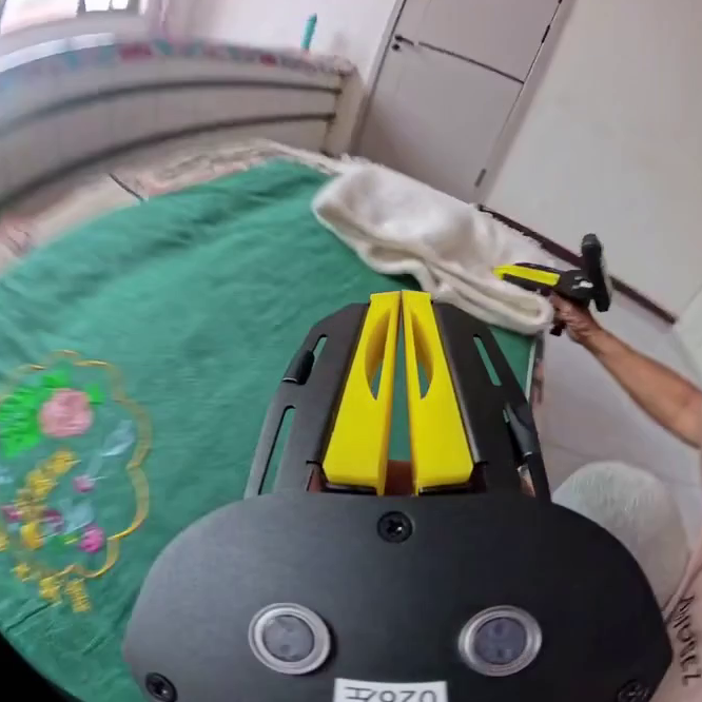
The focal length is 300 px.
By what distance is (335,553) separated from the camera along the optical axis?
0.050m

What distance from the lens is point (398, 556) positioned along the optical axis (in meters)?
0.048

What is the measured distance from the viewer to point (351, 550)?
1.96 inches

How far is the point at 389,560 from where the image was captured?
0.048m

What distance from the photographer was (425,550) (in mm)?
48

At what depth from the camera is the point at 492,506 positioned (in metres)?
0.051
